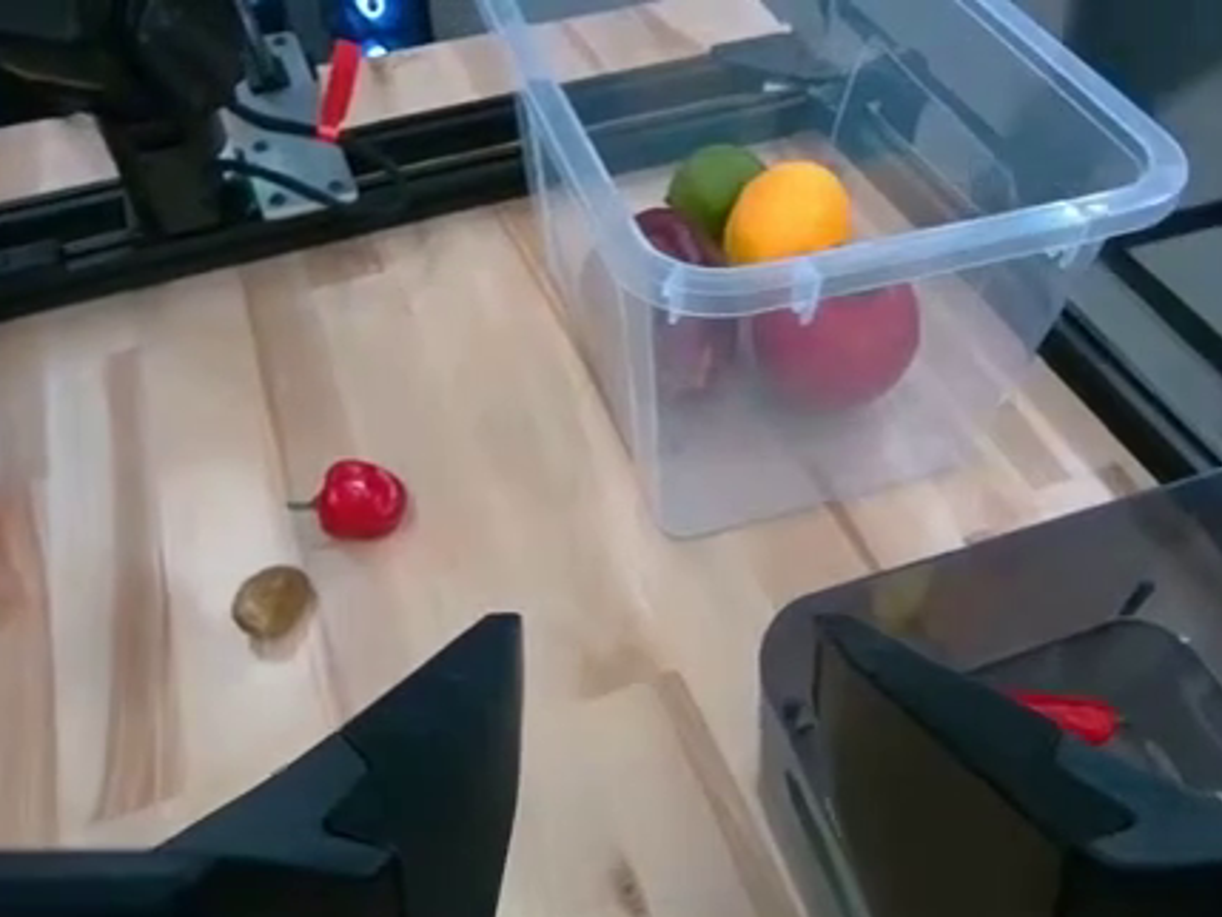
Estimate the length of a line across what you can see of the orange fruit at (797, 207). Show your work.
Actual size ≈ 5.8 cm
Opposite edges: (728, 221), (848, 197)
Apparent size = √((848 - 728)² + (221 - 197)²) = 122 px
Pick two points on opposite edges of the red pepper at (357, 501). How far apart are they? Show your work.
Actual size ≈ 3.4 cm
Opposite edges: (325, 478), (394, 528)
Apparent size = √((394 - 325)² + (528 - 478)²) = 85 px
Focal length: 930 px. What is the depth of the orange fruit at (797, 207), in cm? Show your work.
Depth = focal length × actual size / apparent size = 930 × 5.8 / 122 = 44.2 cm
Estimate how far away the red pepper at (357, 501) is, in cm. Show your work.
Depth = focal length × actual size / apparent size = 930 × 3.4 / 85 = 37.2 cm
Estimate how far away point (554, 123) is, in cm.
30.0
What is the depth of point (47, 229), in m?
0.494
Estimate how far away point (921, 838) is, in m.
0.080
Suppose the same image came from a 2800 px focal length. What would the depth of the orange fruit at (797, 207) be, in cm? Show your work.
Depth = focal length × actual size / apparent size = 2800 × 5.8 / 122 = 133.1 cm
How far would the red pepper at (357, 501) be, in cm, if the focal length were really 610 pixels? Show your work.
Depth = focal length × actual size / apparent size = 610 × 3.4 / 85 = 24.4 cm
